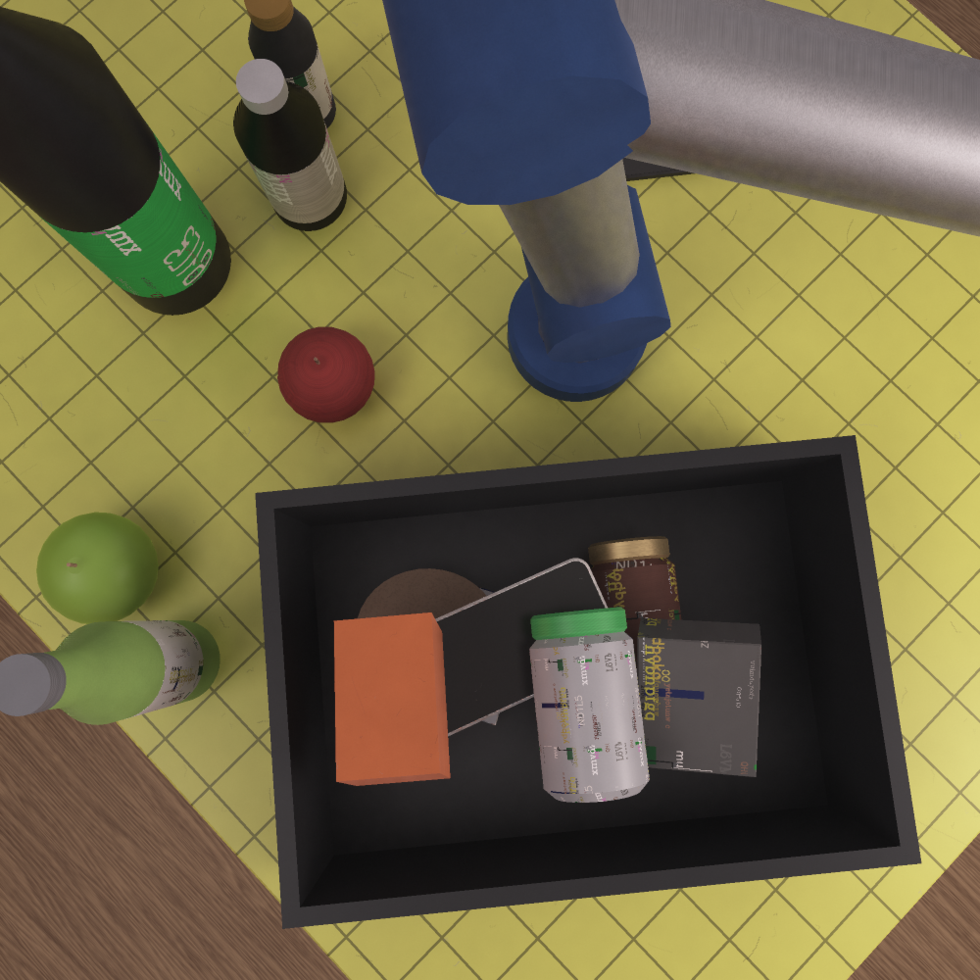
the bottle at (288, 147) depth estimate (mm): 603
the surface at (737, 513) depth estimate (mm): 685
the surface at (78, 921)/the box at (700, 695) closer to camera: box at (700, 695)
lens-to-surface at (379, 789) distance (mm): 658
